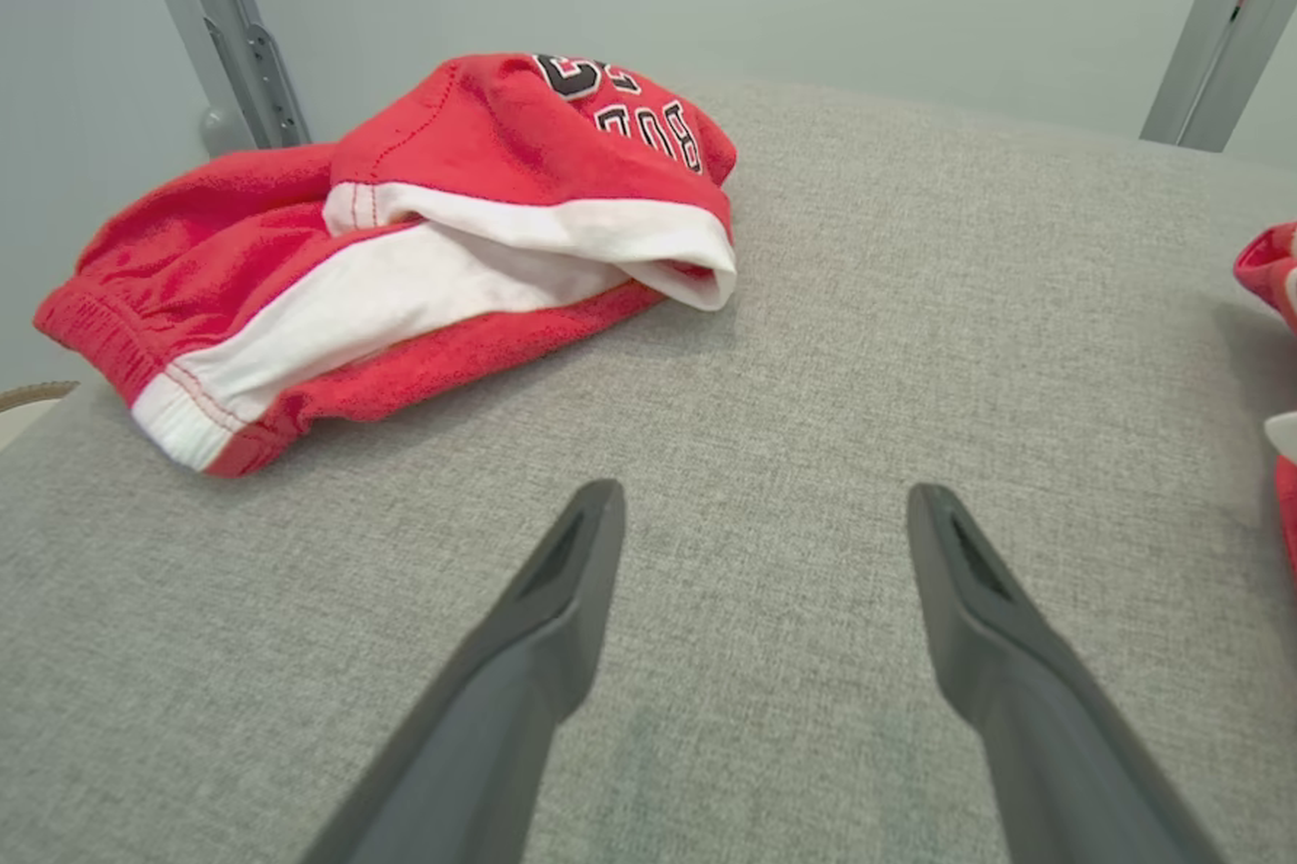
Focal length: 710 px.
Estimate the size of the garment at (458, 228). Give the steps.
Physical span ~ 19.2 cm
Endpoints: (88, 358), (725, 135)
Span in the image = sqrt((725 - 88)**2 + (358 - 135)**2) = 675 px
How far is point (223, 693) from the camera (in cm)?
14.1
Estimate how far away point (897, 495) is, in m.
0.176
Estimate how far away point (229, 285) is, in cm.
17.8
